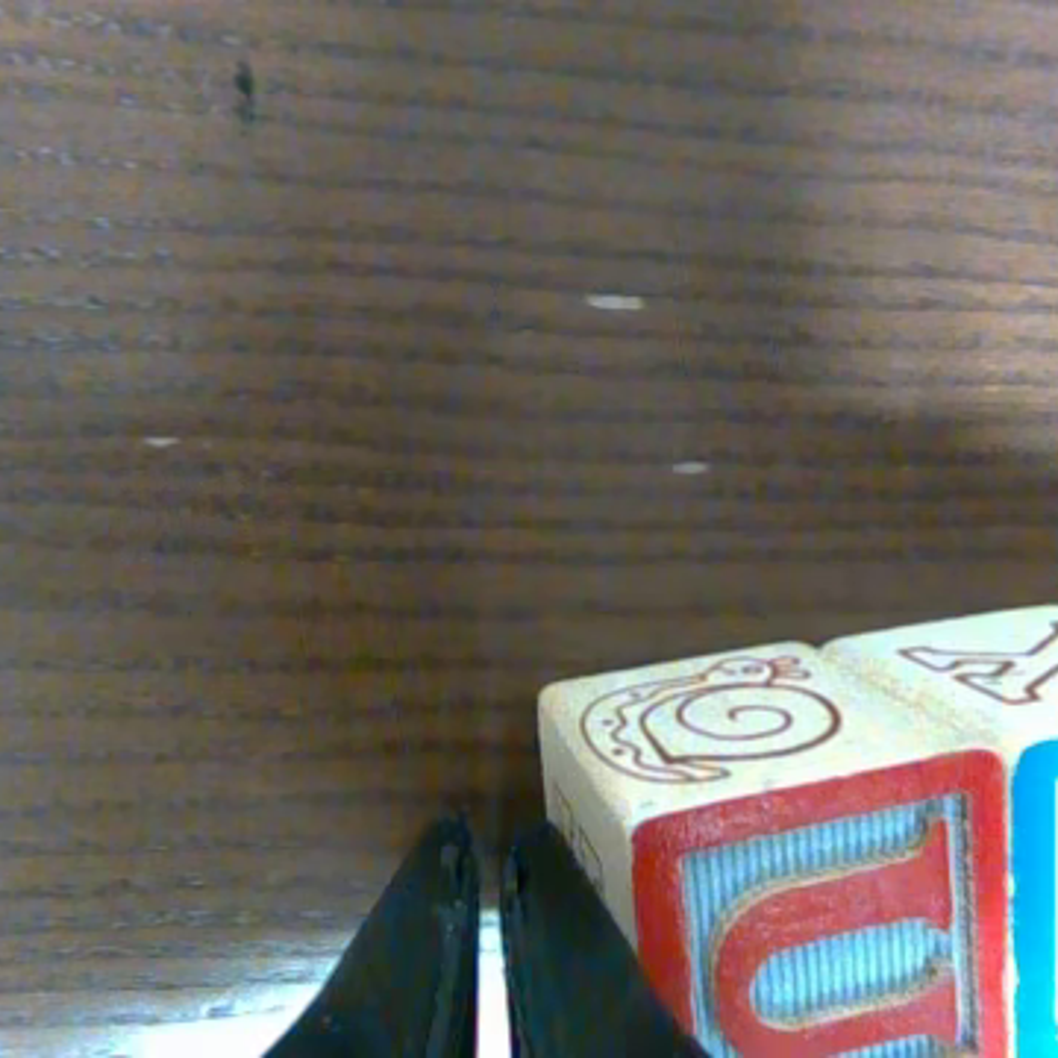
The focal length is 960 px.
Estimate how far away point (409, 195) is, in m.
0.087
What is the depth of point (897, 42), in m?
0.092
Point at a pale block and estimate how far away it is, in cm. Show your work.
Position in the image: (774, 809)
Opposite edges: (578, 855), (1005, 849)
Span in the image = √((1005 - 578)² + (855 - 849)²) = 427 px
True span ≈ 3.4 cm
Depth = focal length · true span / span in the image = 960 · 3.4 / 427 = 7.6 cm
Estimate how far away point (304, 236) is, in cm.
8.6
